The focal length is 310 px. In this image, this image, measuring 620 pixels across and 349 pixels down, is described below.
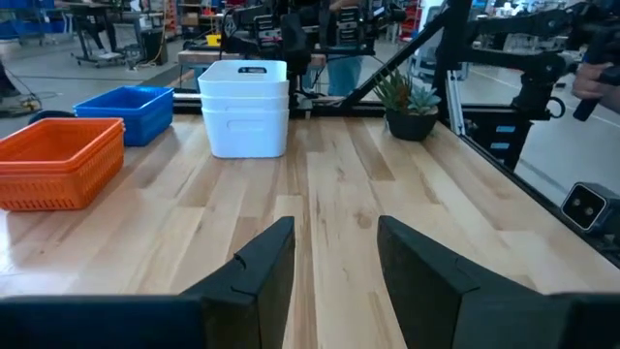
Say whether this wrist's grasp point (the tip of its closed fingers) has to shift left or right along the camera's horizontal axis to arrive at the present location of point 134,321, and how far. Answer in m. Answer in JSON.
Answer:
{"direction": "left", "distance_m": 0.030}

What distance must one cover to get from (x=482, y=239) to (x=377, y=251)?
0.422 ft

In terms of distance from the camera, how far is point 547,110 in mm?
741

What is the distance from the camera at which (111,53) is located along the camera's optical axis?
14.286 feet

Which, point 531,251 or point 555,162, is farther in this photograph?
point 555,162

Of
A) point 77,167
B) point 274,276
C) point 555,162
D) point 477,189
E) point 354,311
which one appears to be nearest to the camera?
point 274,276

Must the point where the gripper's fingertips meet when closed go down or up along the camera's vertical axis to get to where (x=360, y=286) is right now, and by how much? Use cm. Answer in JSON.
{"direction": "down", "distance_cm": 8.3}

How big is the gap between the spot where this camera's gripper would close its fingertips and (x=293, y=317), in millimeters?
184

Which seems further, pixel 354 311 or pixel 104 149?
pixel 104 149

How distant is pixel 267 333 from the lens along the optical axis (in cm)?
6.6

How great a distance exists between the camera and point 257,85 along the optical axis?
0.47 meters

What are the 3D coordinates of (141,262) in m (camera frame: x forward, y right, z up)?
(0.311, -0.170, -0.085)

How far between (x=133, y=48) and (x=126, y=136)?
4.67 metres

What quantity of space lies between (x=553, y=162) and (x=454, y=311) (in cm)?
301.4

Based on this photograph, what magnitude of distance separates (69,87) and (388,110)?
4.20 meters

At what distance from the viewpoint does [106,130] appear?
42.7cm

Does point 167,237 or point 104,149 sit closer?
point 167,237

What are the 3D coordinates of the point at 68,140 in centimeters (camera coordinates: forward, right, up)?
(47.1, -37.1, 5.6)

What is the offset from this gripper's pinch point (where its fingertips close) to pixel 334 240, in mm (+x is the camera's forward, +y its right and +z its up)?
(240, 15, -52)

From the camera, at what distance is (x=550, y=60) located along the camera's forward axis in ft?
2.13

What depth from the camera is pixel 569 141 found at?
2408 mm

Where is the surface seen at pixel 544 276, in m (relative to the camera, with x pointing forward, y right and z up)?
(0.312, 0.234, -0.100)

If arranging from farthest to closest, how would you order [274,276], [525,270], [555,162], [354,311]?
[555,162] > [525,270] > [354,311] > [274,276]

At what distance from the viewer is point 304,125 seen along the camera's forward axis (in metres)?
0.68

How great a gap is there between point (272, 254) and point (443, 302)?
3.9 cm

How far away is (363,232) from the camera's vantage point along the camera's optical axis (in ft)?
1.20

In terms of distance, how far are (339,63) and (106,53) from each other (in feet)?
16.23
